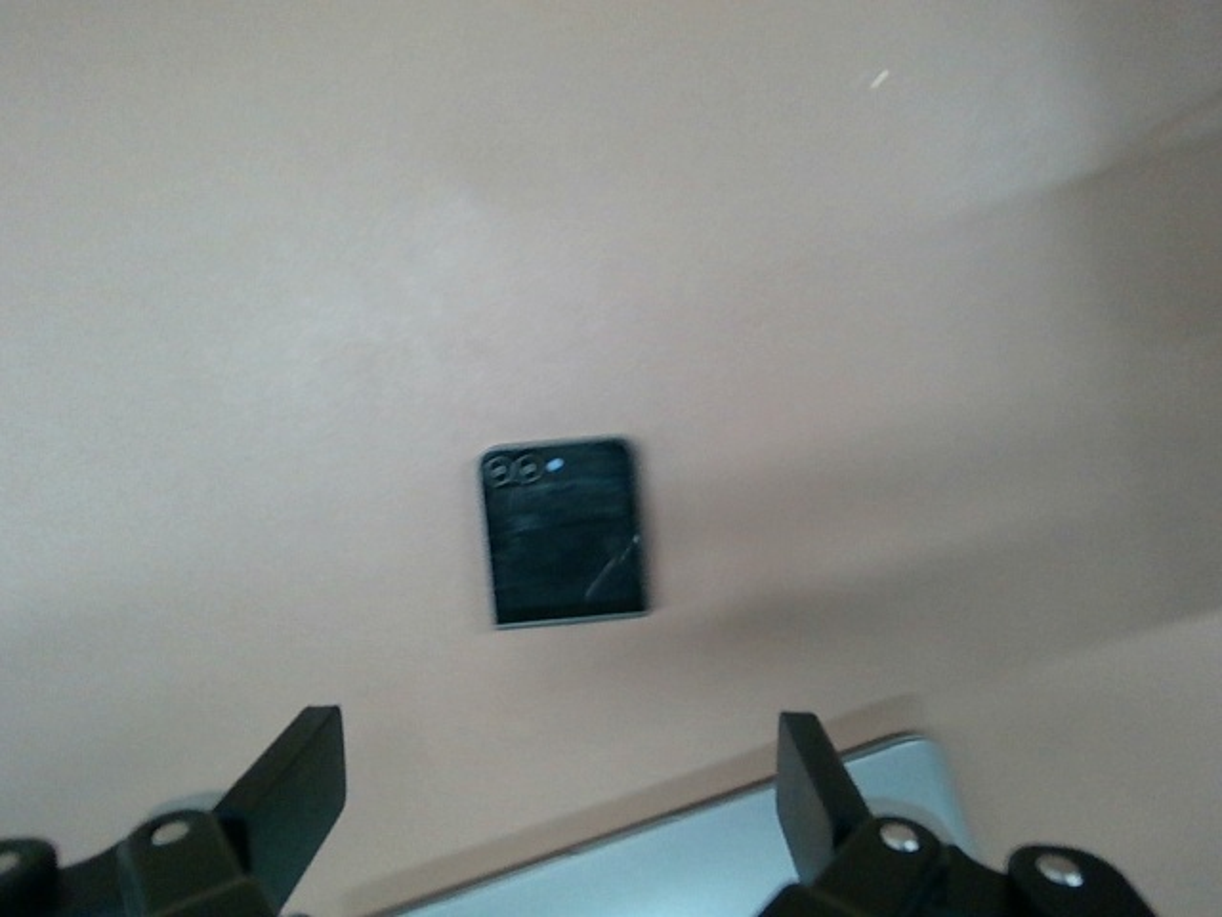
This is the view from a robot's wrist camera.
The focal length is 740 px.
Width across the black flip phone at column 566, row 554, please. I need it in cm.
Somewhere near 7.0 cm.

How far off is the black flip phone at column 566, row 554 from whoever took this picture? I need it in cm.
I'd say 34.5 cm.

